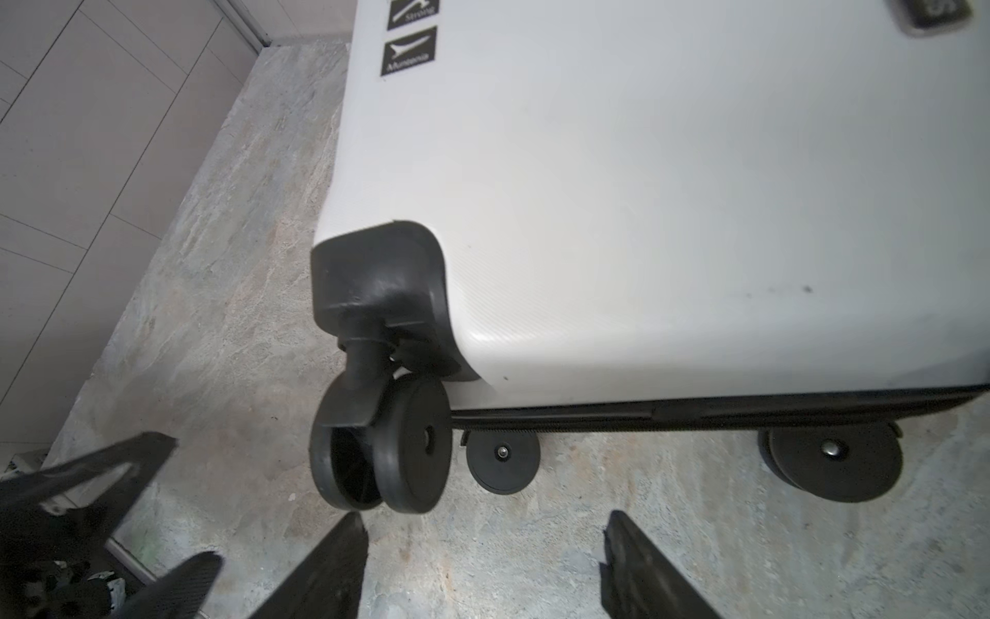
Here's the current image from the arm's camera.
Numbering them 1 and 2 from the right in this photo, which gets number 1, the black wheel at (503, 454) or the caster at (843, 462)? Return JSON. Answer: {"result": "the caster"}
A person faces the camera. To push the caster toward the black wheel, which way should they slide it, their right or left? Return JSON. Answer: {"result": "right"}
